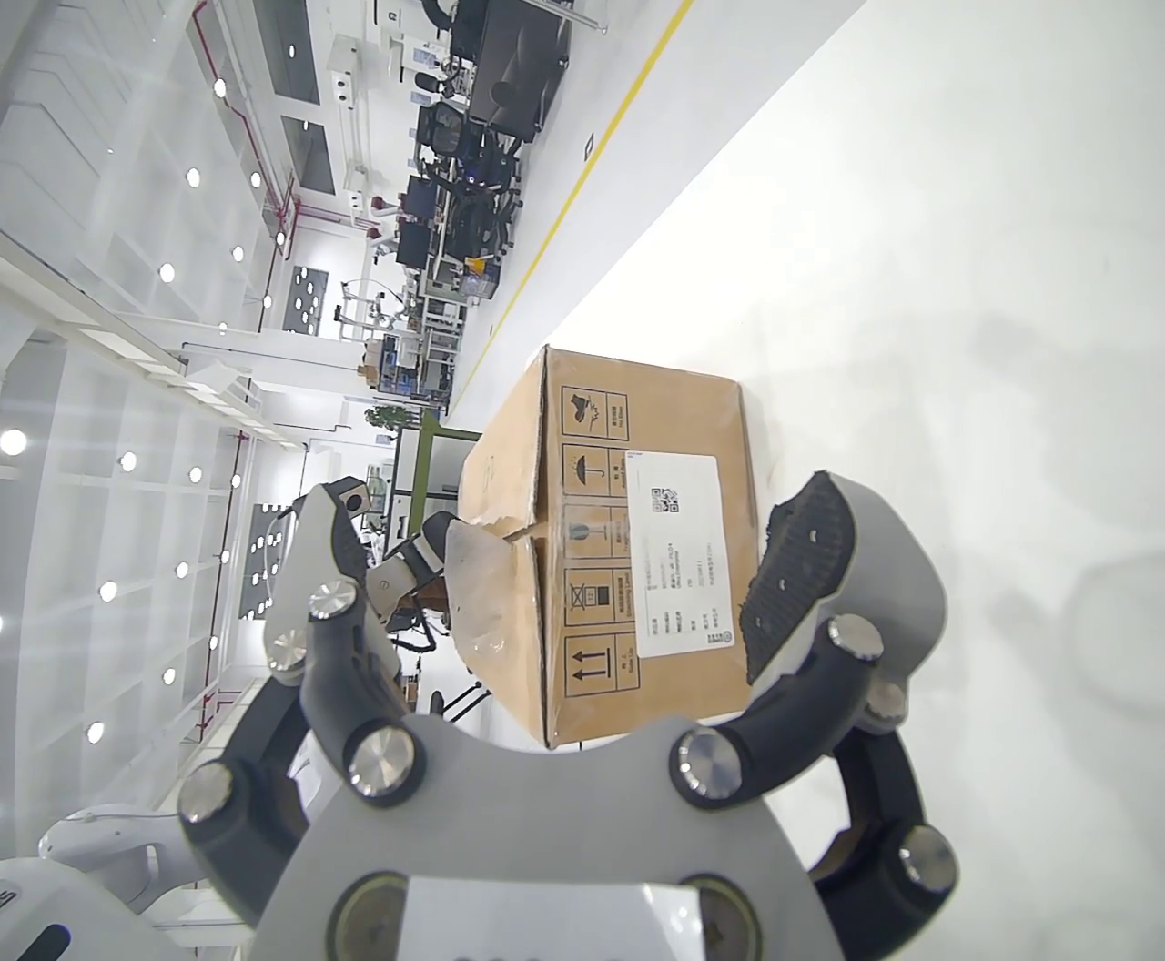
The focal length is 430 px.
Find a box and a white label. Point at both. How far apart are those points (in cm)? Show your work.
Box: at (612, 475), depth ~ 27.7 cm
White label: at (681, 585), depth ~ 28.3 cm
Difference in the image plane ~ 8.6 cm
Depth difference = 28.3 - 27.7 = 0.6 cm
Distance = sqrt(difference in the image plane**2 + depth difference**2) = sqrt(8.6**2 + 0.6**2) = 8.6 cm
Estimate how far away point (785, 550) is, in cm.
8.7
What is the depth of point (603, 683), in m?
0.256
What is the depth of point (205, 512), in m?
5.761
